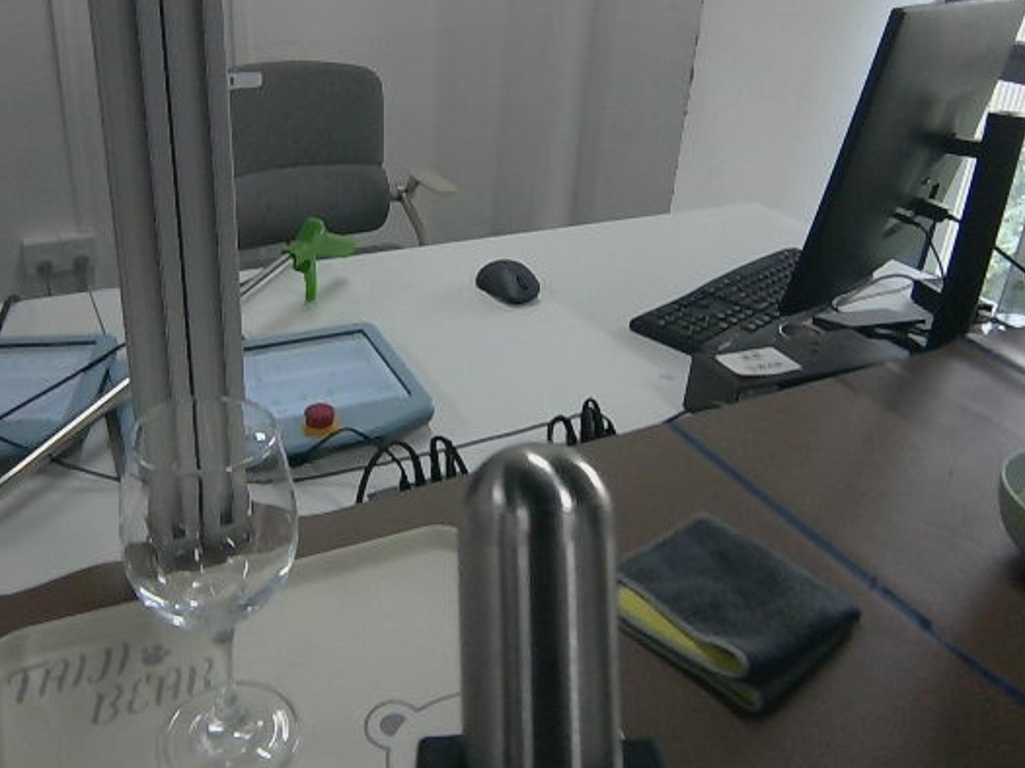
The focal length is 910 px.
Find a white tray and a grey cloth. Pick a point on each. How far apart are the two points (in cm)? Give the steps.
White tray: pixel (355, 640), depth: about 54.7 cm
Grey cloth: pixel (737, 597), depth: about 58.1 cm
Difference across the image: about 24.1 cm
Depth difference = 58.1 - 54.7 = 3.4 cm
Total distance = sqrt(difference across the image^2 + depth difference^2) = sqrt(24.1^2 + 3.4^2) = 24.3 cm
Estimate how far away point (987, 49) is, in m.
1.067
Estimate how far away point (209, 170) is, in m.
0.477
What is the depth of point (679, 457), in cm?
75.3
